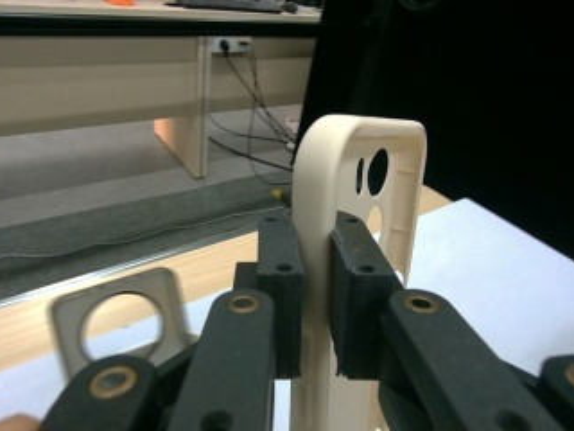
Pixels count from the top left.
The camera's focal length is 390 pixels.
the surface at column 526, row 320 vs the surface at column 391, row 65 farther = The surface at column 391, row 65
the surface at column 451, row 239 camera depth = 0.590 metres
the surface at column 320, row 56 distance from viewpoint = 1.460 metres
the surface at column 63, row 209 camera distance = 1.570 metres
